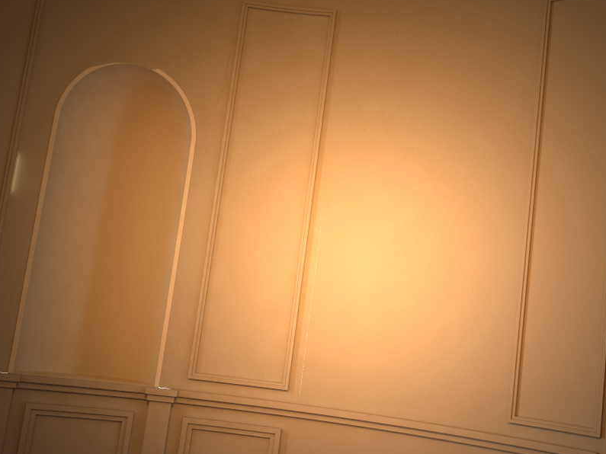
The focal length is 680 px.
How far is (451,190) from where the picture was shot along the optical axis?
459 centimetres

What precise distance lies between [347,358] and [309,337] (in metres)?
0.30

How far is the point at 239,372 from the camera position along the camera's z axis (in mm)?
4733

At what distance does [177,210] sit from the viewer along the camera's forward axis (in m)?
5.10

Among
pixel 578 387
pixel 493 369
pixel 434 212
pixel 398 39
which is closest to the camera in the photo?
pixel 578 387

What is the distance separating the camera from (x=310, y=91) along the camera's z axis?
5070 millimetres

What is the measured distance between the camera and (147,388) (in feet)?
15.2

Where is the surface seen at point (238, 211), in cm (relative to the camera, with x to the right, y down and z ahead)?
(-46, -11, 495)

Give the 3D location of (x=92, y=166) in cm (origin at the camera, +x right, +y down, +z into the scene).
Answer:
(-158, -45, 525)

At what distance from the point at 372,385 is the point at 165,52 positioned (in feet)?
9.26

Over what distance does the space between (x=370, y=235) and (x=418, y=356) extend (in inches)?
35.9

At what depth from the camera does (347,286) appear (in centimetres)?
472

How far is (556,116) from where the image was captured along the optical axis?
4.29m

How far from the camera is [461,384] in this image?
4.26 meters

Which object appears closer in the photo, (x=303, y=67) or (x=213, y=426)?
(x=213, y=426)

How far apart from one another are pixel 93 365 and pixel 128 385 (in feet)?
1.91

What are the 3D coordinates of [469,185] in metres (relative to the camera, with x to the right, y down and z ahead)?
(1.13, -0.28, 4.53)

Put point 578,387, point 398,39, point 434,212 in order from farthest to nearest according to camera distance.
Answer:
point 398,39 → point 434,212 → point 578,387

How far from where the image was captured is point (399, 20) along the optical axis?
16.5 ft

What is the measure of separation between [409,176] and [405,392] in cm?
150

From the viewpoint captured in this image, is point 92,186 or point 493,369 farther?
point 92,186

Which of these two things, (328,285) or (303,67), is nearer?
(328,285)

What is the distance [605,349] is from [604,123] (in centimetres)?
139
